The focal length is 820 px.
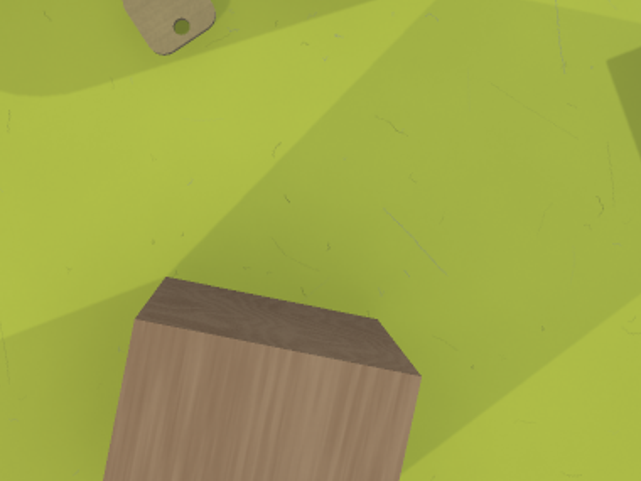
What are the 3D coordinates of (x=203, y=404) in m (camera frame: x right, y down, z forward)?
(-0.021, 0.030, 0.148)

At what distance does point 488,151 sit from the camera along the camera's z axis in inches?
7.95

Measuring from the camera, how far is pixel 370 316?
0.668 feet

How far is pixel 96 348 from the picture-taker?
19.9 cm

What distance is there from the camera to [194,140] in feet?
0.64

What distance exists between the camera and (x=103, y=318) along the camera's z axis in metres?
0.20

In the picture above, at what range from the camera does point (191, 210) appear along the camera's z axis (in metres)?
0.20

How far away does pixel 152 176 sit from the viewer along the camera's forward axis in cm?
19.6

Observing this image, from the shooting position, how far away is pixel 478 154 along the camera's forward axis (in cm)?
20.2

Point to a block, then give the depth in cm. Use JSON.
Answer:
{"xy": [252, 464], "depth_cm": 15.0}
